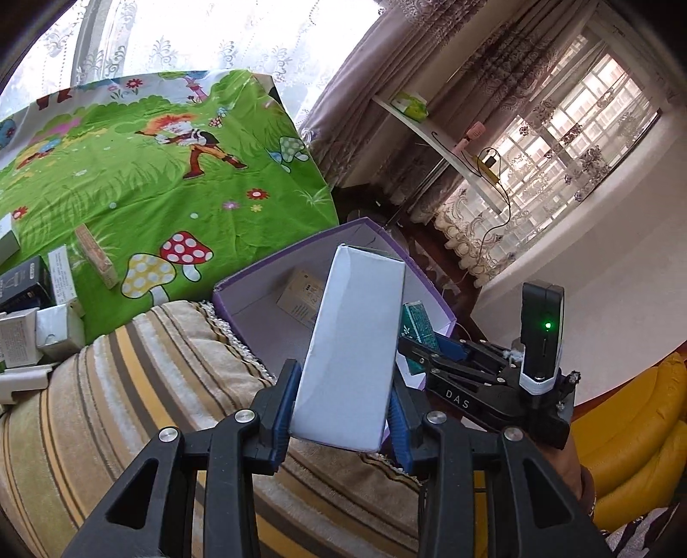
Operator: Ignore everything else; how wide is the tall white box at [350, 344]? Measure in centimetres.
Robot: roughly 3.4 cm
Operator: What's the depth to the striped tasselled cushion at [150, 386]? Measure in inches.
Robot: roughly 4.9 in
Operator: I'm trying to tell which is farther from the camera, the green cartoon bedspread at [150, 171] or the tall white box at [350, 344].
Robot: the green cartoon bedspread
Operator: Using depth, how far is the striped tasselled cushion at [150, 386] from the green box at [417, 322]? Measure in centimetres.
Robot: roughly 22.9 cm
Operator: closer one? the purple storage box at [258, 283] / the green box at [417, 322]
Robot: the green box
